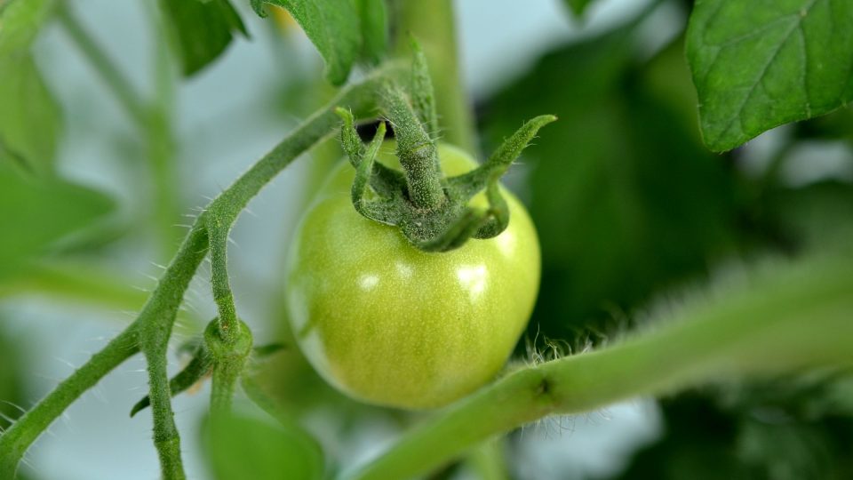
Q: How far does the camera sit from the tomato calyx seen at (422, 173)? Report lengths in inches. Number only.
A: 6.7
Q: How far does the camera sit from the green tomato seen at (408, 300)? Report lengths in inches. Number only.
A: 7.0
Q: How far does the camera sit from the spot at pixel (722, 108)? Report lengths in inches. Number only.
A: 7.0
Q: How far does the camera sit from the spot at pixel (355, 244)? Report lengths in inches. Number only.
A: 7.0
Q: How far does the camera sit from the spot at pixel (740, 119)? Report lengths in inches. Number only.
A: 6.9
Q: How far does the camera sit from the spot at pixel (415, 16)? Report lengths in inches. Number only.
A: 9.3
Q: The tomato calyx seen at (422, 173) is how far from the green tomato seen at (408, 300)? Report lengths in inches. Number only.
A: 0.7
